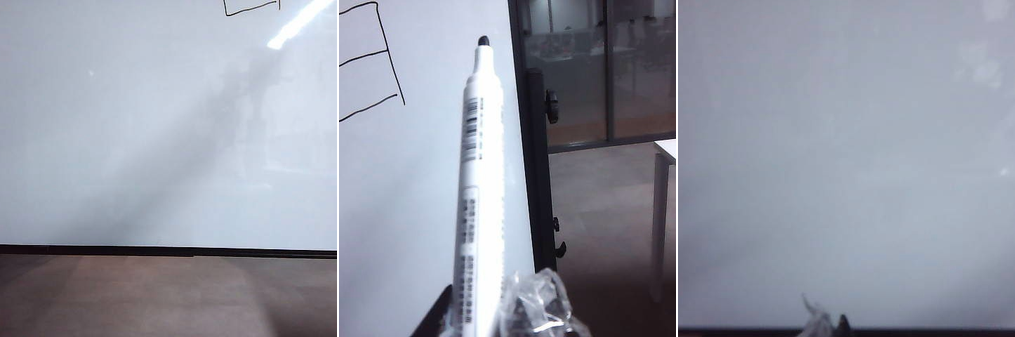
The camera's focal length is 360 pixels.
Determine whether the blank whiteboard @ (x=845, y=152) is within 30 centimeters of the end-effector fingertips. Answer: no
